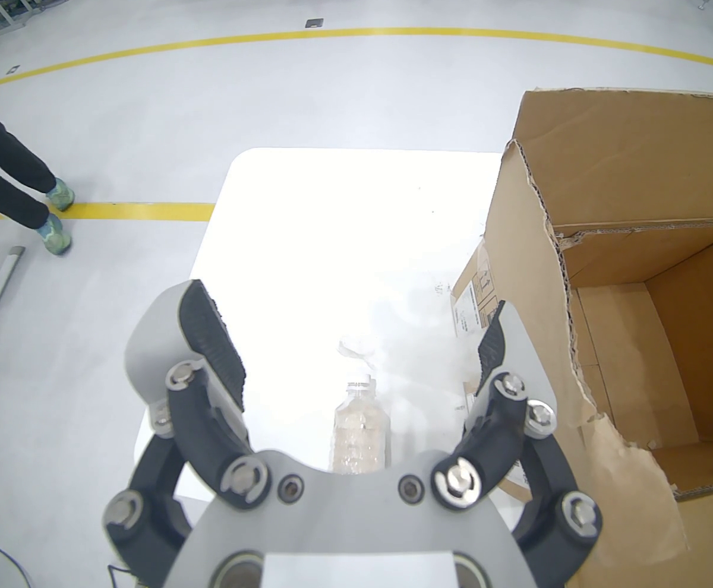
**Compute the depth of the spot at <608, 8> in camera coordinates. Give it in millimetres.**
1830 millimetres from the camera.

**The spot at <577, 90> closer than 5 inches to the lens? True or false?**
false

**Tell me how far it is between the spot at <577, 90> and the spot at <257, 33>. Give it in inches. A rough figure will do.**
Straight line: 95 inches.

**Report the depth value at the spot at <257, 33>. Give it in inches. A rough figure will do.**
The camera is 70 inches from the spot at <257, 33>.

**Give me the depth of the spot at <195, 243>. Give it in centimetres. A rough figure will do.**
About 120 centimetres.

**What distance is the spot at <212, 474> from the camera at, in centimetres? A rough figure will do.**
It's 7 centimetres away.

